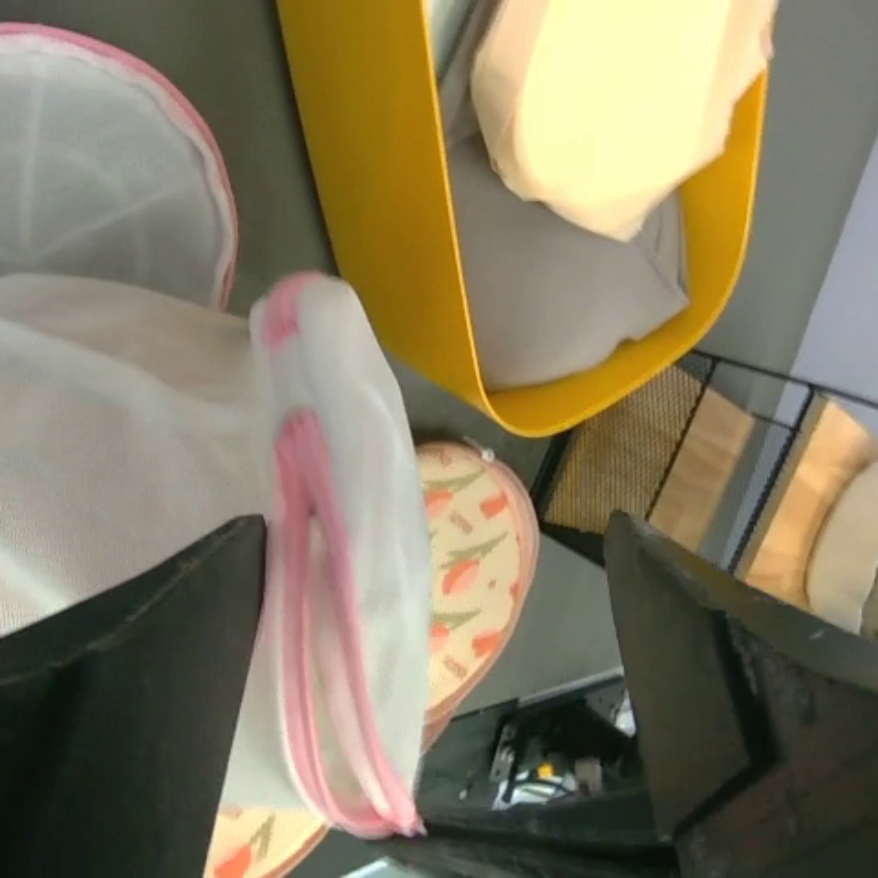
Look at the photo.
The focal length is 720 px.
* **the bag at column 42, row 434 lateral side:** left
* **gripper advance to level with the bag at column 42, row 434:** 1.4 in
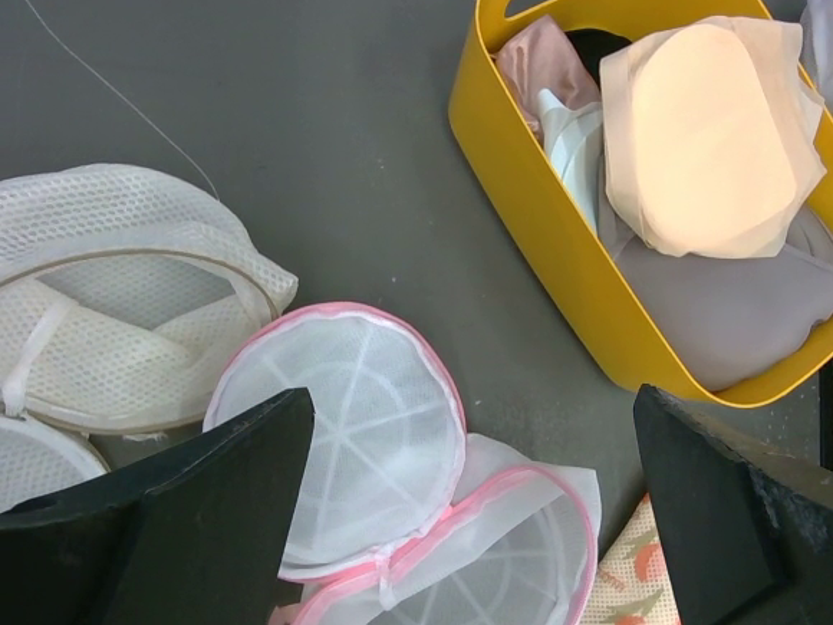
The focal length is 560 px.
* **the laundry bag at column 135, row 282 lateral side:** left
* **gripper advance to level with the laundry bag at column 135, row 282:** 6.2 in
